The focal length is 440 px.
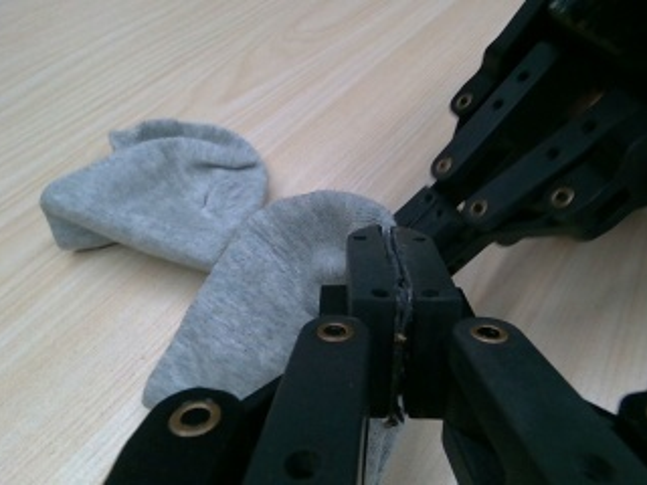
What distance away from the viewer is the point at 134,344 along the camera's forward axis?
0.555 feet

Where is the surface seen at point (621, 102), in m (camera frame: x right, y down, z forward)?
(0.070, -0.033, 0.099)

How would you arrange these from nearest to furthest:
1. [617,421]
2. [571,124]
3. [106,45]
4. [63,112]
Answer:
[617,421]
[571,124]
[63,112]
[106,45]

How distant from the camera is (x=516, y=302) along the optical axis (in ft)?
0.558

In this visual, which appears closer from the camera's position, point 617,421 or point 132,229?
point 617,421

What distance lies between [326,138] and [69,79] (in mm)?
173

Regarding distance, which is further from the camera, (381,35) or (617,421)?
(381,35)

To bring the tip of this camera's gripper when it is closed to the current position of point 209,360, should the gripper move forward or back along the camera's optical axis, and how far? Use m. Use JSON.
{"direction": "forward", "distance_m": 0.019}

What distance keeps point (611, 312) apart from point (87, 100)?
0.294 m

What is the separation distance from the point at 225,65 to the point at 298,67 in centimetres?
4.7

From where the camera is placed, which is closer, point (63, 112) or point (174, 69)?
point (63, 112)

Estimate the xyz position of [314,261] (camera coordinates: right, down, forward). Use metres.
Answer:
(-0.003, 0.007, 0.151)

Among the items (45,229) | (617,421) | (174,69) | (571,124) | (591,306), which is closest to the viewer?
(617,421)

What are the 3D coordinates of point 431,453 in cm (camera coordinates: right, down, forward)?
(3.5, 6.8, 13.9)

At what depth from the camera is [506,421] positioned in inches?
2.04

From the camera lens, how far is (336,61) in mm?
281

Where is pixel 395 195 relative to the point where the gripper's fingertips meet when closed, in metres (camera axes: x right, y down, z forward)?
(0.018, -0.030, 0.096)

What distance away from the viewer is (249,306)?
0.148m

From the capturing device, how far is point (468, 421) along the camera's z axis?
0.223 feet

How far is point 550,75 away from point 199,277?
147mm

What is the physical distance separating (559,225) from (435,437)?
0.079 m

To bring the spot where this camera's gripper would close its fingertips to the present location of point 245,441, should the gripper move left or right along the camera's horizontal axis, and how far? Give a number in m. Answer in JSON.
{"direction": "left", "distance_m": 0.027}

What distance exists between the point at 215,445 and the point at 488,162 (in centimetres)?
11.3

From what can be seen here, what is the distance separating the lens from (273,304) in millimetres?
149

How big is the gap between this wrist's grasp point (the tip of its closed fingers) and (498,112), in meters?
0.059

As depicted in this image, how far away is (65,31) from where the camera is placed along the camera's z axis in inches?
12.59

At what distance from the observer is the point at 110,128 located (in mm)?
250
